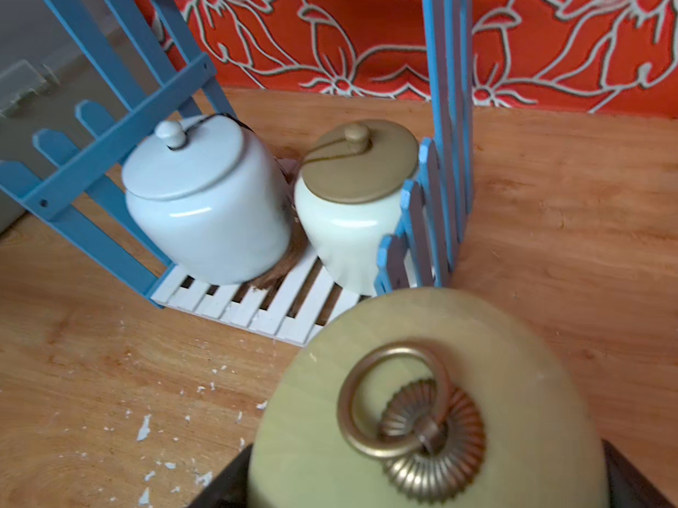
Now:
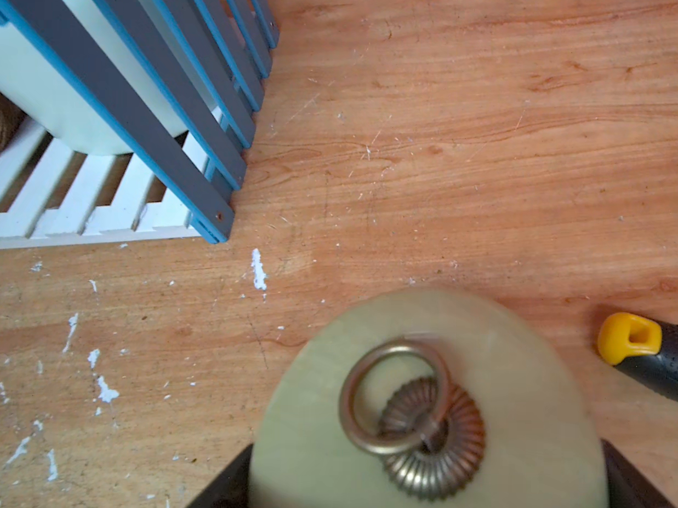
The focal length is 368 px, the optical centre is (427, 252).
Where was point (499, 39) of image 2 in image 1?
[659, 254]
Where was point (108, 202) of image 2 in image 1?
hidden
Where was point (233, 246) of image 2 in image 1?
hidden
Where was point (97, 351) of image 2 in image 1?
hidden
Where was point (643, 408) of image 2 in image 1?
out of view
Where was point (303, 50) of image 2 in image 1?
[491, 223]
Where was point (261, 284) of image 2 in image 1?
hidden
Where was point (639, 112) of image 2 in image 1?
out of view
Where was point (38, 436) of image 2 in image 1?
hidden
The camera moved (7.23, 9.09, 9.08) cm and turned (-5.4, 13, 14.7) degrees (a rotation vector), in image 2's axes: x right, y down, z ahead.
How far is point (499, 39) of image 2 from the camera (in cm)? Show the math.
Match in image 1: (659, 254)
Lens distortion: small, but non-square pixels can throw off triangulation
Depth ≈ 32.2 cm
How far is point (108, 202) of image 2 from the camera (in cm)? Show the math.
Match in image 1: hidden, so can't triangulate
Depth ≈ 23.6 cm
